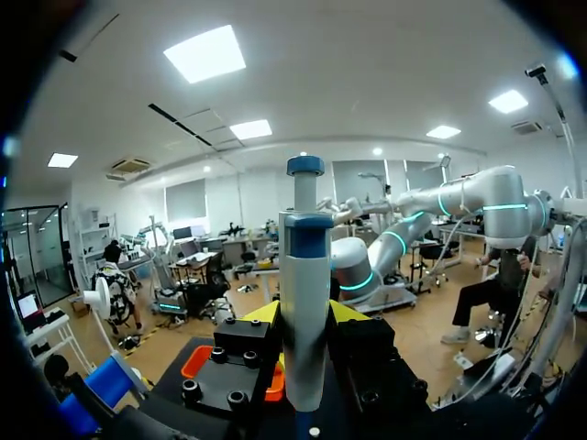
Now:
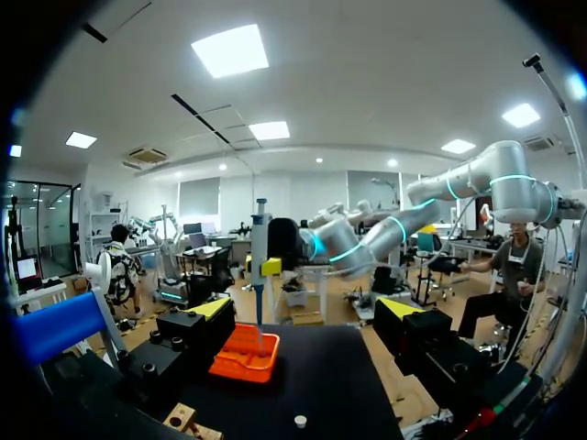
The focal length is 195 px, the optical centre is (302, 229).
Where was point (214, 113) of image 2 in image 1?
[193, 118]
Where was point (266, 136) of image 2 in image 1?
[248, 135]
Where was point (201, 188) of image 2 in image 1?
[187, 191]
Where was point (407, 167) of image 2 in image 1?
[392, 154]
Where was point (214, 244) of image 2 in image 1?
[206, 250]
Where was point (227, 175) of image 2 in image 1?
[212, 176]
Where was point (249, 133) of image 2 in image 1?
[230, 134]
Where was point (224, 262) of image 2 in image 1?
[217, 266]
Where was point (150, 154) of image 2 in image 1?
[133, 164]
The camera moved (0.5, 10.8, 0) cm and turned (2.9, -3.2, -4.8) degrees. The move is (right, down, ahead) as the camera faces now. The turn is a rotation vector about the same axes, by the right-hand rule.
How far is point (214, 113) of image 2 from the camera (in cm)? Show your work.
Same point in image 1: (193, 118)
Lens distortion: too large to triangulate
Estimated depth ≈ 210.0 cm
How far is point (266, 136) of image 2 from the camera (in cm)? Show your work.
Same point in image 1: (248, 135)
Lens distortion: too large to triangulate
Estimated depth ≈ 302.1 cm
